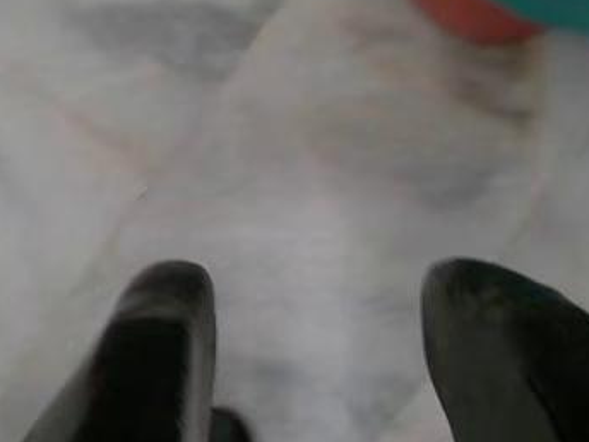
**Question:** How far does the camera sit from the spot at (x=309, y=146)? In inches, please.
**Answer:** Around 27.3 inches.

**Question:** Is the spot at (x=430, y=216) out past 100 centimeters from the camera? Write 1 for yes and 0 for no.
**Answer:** 0

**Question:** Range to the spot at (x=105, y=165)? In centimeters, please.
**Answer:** 67.6 centimeters from the camera.

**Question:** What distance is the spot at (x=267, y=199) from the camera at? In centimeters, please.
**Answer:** I'd say 68.0 centimeters.

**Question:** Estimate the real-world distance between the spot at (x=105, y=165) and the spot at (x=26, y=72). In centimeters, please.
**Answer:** That's roughly 13.4 centimeters.

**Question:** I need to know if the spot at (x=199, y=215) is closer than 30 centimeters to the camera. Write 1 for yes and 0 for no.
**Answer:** 0

